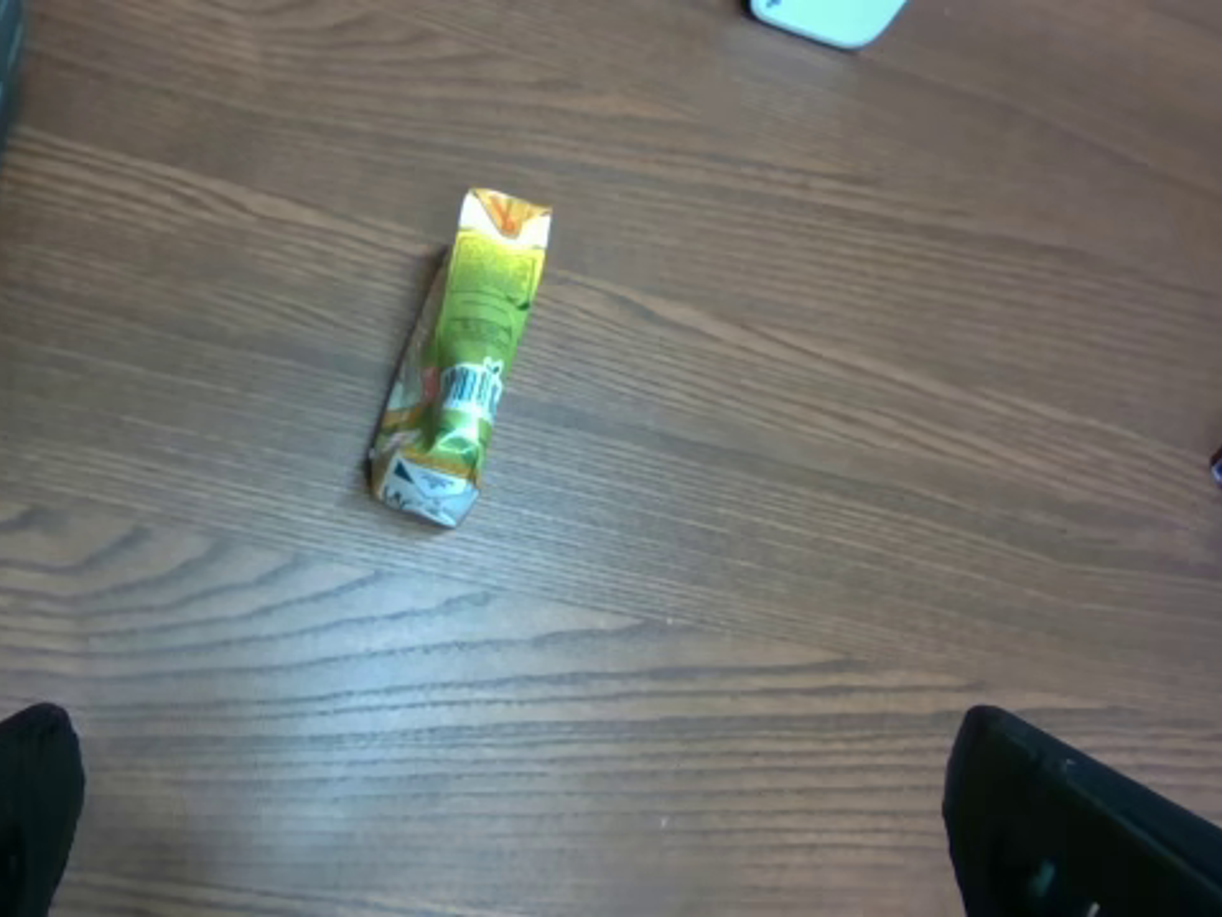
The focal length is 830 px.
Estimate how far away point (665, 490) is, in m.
0.39
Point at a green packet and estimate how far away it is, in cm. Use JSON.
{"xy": [431, 444], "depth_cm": 30.8}
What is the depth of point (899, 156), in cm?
49.7
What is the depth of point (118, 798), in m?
0.29
